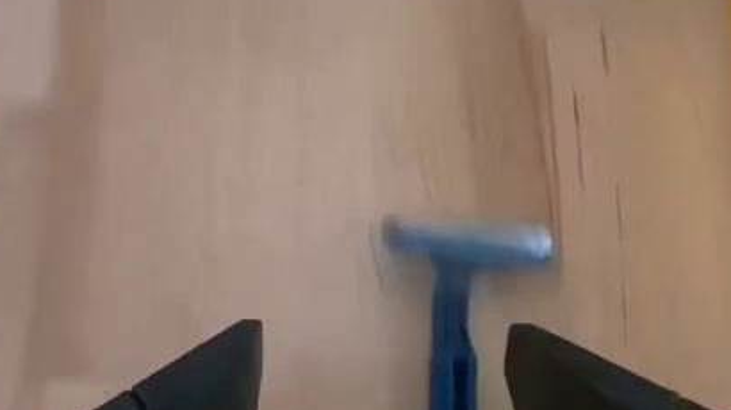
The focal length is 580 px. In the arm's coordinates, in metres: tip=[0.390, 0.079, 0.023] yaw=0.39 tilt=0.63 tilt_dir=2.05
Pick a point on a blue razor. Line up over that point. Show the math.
Blue razor: pixel (453, 321)
Where the gripper would land: (393, 356)
Error right in the picture: about 0.015 m
Error up in the picture: about 0.008 m
Picture right, in the arm's axes = (cos(yaw), sin(yaw)) = (cos(0.39), sin(0.39)) = (0.925, 0.380)
Picture up, in the arm's axes = (-sin(yaw), cos(yaw)) = (-0.380, 0.925)
Move = error right * picture right + error up * picture up = 0.015 * (0.925, 0.380) + 0.008 * (-0.380, 0.925) = (0.011, 0.013) m
New position = tip + move = (0.390, 0.079) + (0.011, 0.013) = (0.401, 0.092) m
Distance to move = sqrt(0.011^2 + 0.013^2) = 0.017 m
Lined up before moving (within 0.02 m)? 0.017 < 0.02, so yes
